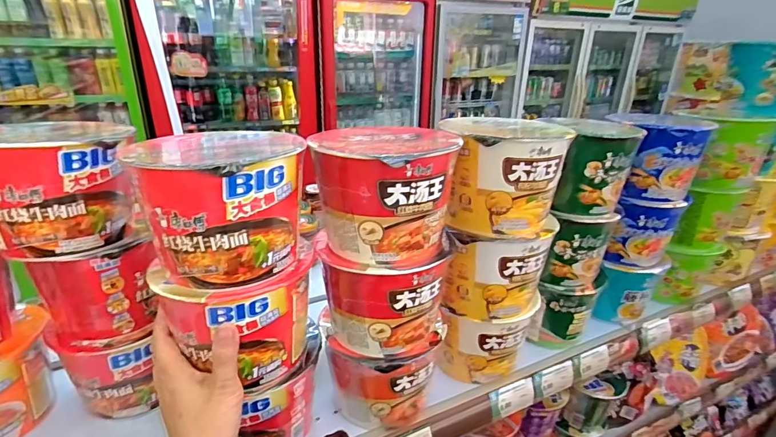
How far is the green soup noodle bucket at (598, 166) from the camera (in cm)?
54.8
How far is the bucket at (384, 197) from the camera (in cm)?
42.1
